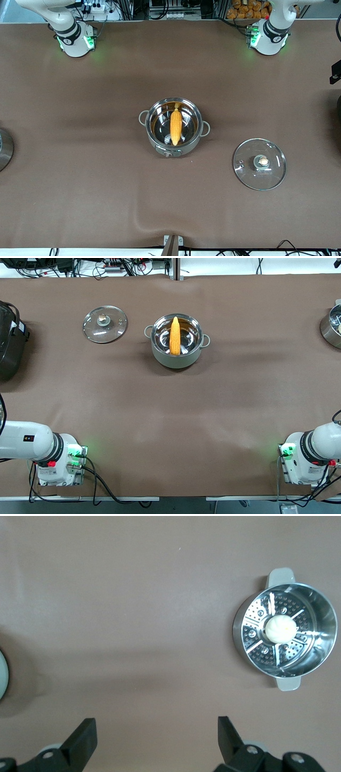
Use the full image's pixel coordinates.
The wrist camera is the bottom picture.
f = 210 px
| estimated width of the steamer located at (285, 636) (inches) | 9.9 |
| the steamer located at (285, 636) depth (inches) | 21.3 |
